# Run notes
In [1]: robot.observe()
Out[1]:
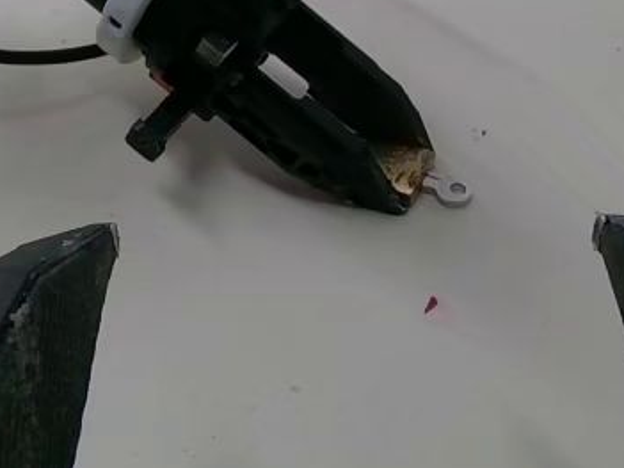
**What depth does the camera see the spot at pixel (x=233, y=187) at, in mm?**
Around 238 millimeters.

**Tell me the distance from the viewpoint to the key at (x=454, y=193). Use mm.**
About 233 millimeters from the camera.

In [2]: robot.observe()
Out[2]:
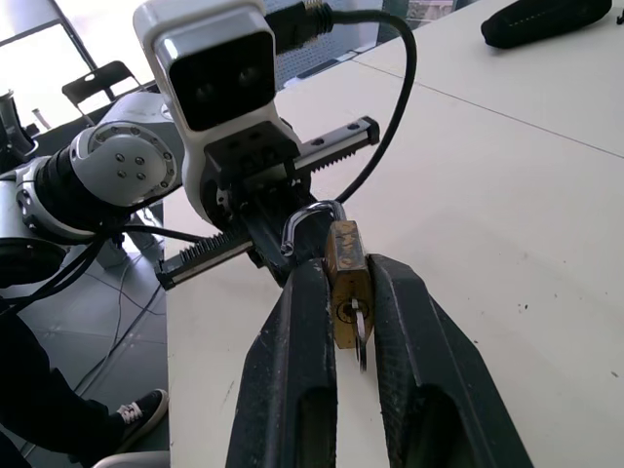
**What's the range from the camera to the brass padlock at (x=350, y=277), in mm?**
That's 87 millimeters.

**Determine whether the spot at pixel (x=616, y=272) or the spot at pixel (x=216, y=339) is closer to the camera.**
It's the spot at pixel (x=616, y=272).

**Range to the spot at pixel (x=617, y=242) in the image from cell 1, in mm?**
The camera is 98 millimeters from the spot at pixel (x=617, y=242) in the image from cell 1.

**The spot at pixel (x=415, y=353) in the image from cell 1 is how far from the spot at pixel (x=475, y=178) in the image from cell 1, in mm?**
Approximately 70 millimeters.

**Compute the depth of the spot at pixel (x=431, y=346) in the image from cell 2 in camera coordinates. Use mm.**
64 millimeters from the camera.

